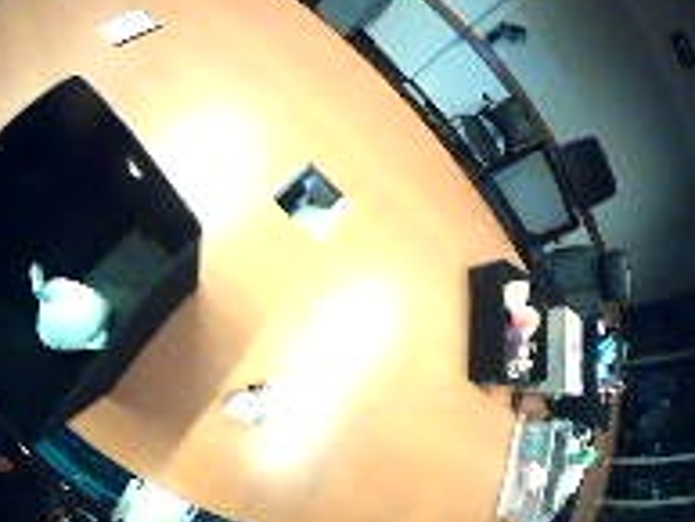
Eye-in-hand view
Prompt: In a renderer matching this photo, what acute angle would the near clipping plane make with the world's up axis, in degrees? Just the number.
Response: 55

